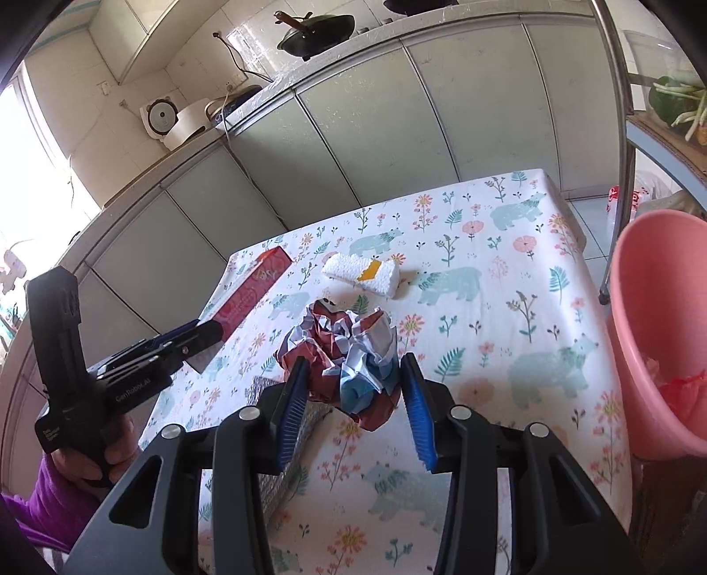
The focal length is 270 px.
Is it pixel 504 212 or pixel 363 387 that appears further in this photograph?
pixel 504 212

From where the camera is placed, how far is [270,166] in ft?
3.15

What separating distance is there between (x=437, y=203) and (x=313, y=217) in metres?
0.90

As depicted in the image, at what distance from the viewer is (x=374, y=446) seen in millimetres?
157

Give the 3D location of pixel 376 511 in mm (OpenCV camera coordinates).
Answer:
(13, 131, 124)

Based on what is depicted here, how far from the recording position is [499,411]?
5.30 inches

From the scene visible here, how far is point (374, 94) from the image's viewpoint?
68.3 centimetres

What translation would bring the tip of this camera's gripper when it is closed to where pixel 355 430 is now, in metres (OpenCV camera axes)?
(0.000, 0.058, 0.041)

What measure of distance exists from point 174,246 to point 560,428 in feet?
3.02

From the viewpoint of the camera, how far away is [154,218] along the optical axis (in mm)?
637

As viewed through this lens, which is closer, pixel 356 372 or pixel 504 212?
pixel 356 372

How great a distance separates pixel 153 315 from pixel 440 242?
751 millimetres

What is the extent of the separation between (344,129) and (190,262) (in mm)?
668

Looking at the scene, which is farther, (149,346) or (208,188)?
(208,188)

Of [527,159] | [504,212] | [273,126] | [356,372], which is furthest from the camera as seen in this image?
[273,126]

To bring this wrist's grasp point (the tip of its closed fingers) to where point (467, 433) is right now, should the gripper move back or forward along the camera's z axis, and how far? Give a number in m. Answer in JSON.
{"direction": "back", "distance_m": 0.063}

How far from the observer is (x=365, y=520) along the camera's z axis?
12.1 centimetres

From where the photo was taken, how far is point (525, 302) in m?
0.17

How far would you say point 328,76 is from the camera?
654mm

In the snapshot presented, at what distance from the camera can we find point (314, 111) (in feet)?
2.50

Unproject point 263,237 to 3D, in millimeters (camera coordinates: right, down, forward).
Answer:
(-376, -227, 1067)

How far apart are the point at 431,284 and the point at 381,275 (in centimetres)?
4.5

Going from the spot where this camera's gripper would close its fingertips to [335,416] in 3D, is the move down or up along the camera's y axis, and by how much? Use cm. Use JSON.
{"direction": "down", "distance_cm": 5.5}

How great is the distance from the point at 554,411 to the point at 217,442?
165 mm

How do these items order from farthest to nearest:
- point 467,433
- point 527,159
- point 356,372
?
1. point 527,159
2. point 356,372
3. point 467,433

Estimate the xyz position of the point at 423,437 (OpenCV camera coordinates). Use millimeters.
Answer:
(22, 46, 76)

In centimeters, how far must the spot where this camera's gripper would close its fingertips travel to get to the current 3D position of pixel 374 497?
8.9
